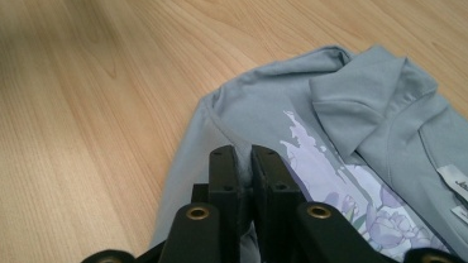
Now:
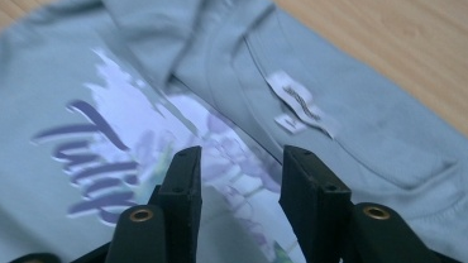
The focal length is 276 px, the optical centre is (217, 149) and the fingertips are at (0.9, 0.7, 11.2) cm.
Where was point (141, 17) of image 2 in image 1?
[340, 98]
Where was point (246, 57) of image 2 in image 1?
[417, 145]
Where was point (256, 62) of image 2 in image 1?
[427, 151]
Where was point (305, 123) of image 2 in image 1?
out of view
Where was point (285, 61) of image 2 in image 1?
[457, 157]
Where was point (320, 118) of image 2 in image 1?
out of view
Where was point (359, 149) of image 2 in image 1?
out of view
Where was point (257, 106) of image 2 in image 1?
[432, 193]
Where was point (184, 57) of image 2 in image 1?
[369, 137]
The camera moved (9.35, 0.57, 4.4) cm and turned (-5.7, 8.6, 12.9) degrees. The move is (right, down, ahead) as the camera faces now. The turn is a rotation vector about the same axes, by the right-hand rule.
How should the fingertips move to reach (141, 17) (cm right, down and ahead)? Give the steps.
Same point in image 1: (340, 98)
Lens distortion: small
Corrected for the turn = (340, 98) rotated by (5.7, -8.6, -12.9) degrees = (279, 51)
Disparity in x = 279 - 141 = 138 px
Pixels from centre = 279 - 217 = 62 px
Depth = (focal length · move right - pixels from centre · move ahead) / disparity = (276 · 9.35 - 62 · 4.4) / 138 = (2580.6 - 272.8) / 138 = 2307.8 / 138 = 16.7 cm
Right of the camera = (x - centre x) · depth / focal length = (141 - 217) · 16.7 / 276 = -4.6 cm
Down from the camera = (y - centre y) · depth / focal length = (17 - 149) · 16.7 / 276 = -8.0 cm
Offset = (right, down, depth) - fingertips = (-4.6, -8.0, 16.7) - (0.9, 0.7, 11.2) = (-5.5, -8.7, 5.5) cm
Between the fingers? no
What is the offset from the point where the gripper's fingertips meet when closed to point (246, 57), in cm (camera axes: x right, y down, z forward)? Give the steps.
Same point in image 1: (417, 145)
Lens distortion: small
Corrected for the turn = (417, 145) rotated by (5.7, -8.6, -12.9) degrees = (354, 82)
Disparity in x = 354 - 246 = 108 px
Pixels from centre = 354 - 217 = 137 px
Depth = (focal length · move right - pixels from centre · move ahead) / disparity = (276 · 9.35 - 137 · 4.4) / 108 = (2580.6 - 602.8) / 108 = 1977.8 / 108 = 18.3 cm
Right of the camera = (x - centre x) · depth / focal length = (246 - 217) · 18.3 / 276 = 1.9 cm
Down from the camera = (y - centre y) · depth / focal length = (57 - 149) · 18.3 / 276 = -6.1 cm
Offset = (right, down, depth) - fingertips = (1.9, -6.1, 18.3) - (0.9, 0.7, 11.2) = (1.0, -6.8, 7.1) cm
Between the fingers? no
